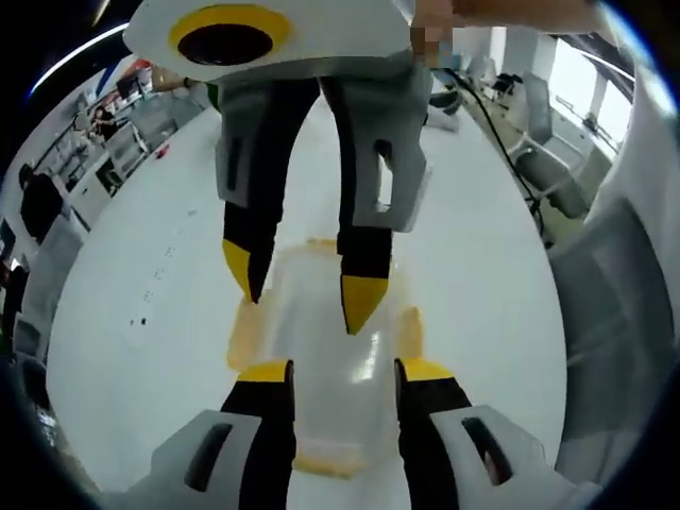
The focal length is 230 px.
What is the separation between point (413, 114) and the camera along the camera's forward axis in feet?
0.21

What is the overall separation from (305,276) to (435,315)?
15.2 centimetres

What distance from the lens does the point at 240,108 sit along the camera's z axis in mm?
76

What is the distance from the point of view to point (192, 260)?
280 millimetres

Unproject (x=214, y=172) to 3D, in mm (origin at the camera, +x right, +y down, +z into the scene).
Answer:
(-288, -183, 409)

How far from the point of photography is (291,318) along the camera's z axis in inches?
9.06

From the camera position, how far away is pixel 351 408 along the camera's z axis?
176mm

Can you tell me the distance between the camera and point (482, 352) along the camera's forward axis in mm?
194

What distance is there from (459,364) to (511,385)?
0.08m

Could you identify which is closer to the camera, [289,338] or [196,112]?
[289,338]

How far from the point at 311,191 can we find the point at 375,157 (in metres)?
0.28

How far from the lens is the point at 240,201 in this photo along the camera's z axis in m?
0.10

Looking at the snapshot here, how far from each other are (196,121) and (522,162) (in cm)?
163.6

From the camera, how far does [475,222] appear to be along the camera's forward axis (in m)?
0.29

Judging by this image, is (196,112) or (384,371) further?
(196,112)

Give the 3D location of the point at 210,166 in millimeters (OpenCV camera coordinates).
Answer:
(-317, -211, 431)

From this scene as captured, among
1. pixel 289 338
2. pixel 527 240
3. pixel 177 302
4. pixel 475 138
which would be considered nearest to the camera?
pixel 289 338

